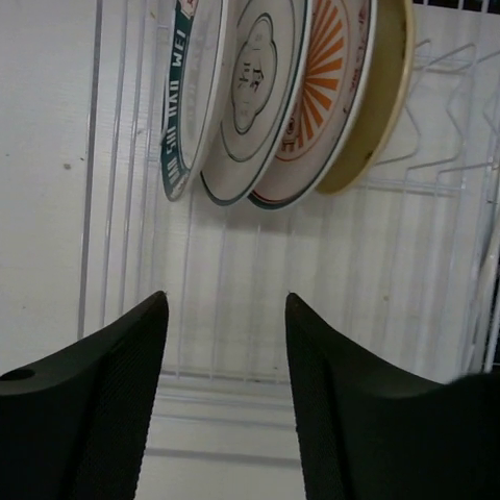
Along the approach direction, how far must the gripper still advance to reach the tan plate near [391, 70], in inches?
~6.1 inches.
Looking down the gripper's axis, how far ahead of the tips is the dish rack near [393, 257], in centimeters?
~16.0 centimeters.
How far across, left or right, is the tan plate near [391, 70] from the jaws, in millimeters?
Right: 92 millimeters.
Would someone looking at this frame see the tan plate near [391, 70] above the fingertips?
Yes.
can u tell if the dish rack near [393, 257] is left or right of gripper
Right.
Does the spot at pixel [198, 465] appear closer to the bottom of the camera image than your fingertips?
Yes.
